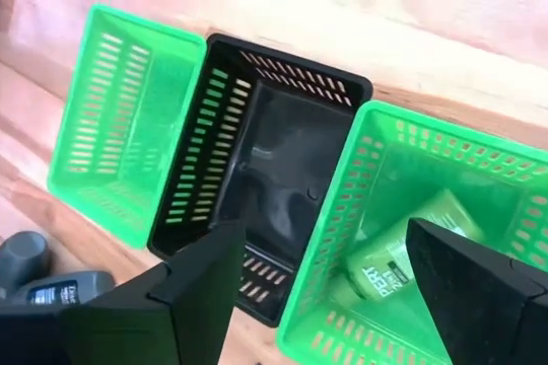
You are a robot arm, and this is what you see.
Please check if the fingers are aligned to the green mini bottle seen at (399, 258) within 0.034 metres. no
How far ahead along the tool axis is the green mini bottle seen at (399, 258) from the TCP? 0.071 metres
